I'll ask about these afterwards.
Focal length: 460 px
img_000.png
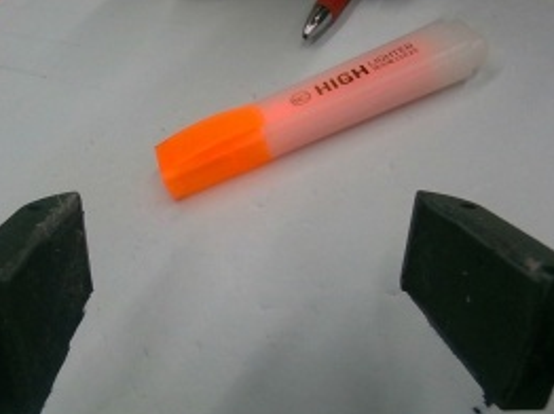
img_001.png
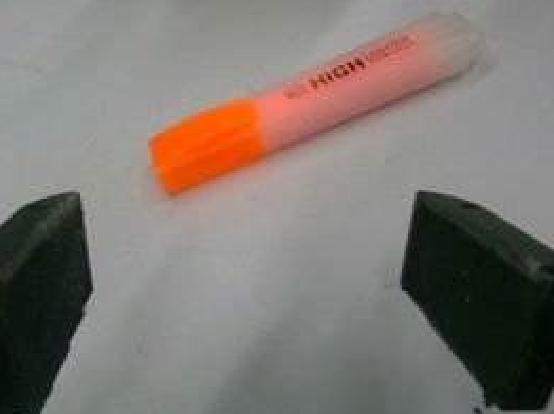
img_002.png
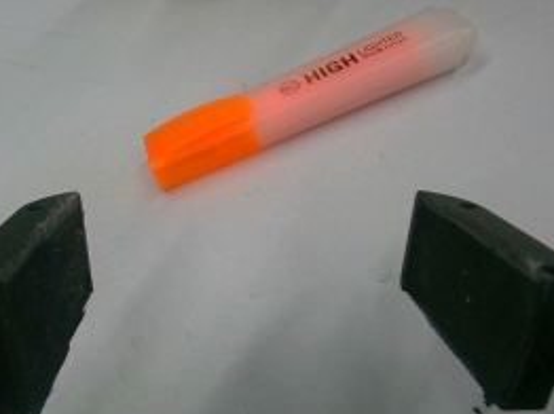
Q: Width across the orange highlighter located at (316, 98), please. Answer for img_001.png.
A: Close to 2.3 cm.
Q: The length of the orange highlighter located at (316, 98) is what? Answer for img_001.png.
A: About 12.0 cm.
